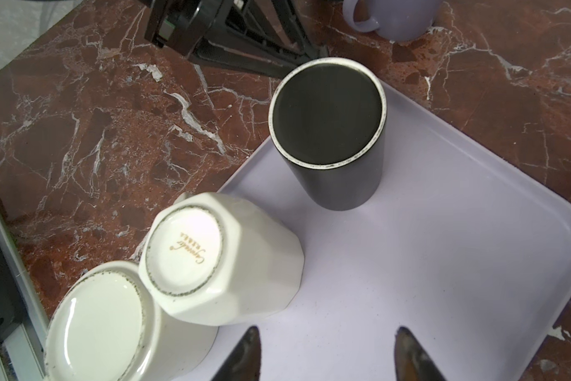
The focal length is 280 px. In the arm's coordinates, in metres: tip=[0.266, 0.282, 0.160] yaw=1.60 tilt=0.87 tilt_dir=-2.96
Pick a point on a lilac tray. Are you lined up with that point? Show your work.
Lilac tray: at (459, 257)
Spot straight below the gripper: (357, 318)
Gap right in the picture ≈ 0.086 m
Gap up in the picture ≈ 0.044 m
Picture right, in the arm's axes = (cos(yaw), sin(yaw)) = (cos(1.60), sin(1.60)) = (-0.029, 1.000)
Picture up, in the arm's axes = (-sin(yaw), cos(yaw)) = (-1.000, -0.029)
Move = gap right × picture right + gap up × picture up = 0.086 × (-0.029, 1.000) + 0.044 × (-1.000, -0.029) = (-0.046, 0.085) m
Target = tip + move = (0.266, 0.282) + (-0.046, 0.085) = (0.220, 0.367) m
Length of the move = √((-0.046)² + 0.085²) = 0.097 m
Lined up (within 0.02 m)? 0.097 ≥ 0.02, so no
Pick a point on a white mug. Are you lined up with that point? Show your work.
White mug: at (117, 347)
Spot straight below the gripper: (357, 318)
Gap right in the picture ≈ -0.142 m
Gap up in the picture ≈ -0.014 m
Picture right, in the arm's axes = (cos(yaw), sin(yaw)) = (cos(1.60), sin(1.60)) = (-0.029, 1.000)
Picture up, in the arm's axes = (-sin(yaw), cos(yaw)) = (-1.000, -0.029)
Move = gap right × picture right + gap up × picture up = -0.142 × (-0.029, 1.000) + (-0.014) × (-1.000, -0.029) = (0.018, -0.142) m
Target = tip + move = (0.266, 0.282) + (0.018, -0.142) = (0.284, 0.140) m
Length of the move = √(0.018² + (-0.142)²) = 0.143 m
Lined up (within 0.02 m)? 0.143 ≥ 0.02, so no
